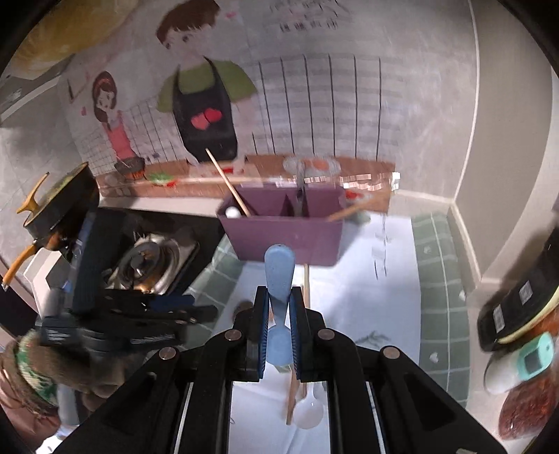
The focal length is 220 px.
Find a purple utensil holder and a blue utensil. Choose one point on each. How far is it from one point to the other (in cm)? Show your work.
Purple utensil holder: at (313, 238), depth ≈ 30.4 cm
Blue utensil: at (278, 257), depth ≈ 10.0 cm
Offset in the image plane ≈ 5.0 cm
Depth offset = 30.4 − 10.0 = 20.4 cm
Distance = √(offset in the image plane² + depth offset²) = √(5.0² + 20.4²) = 21.0 cm
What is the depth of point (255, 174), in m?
0.471
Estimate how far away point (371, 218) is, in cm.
41.1
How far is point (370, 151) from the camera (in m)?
0.346
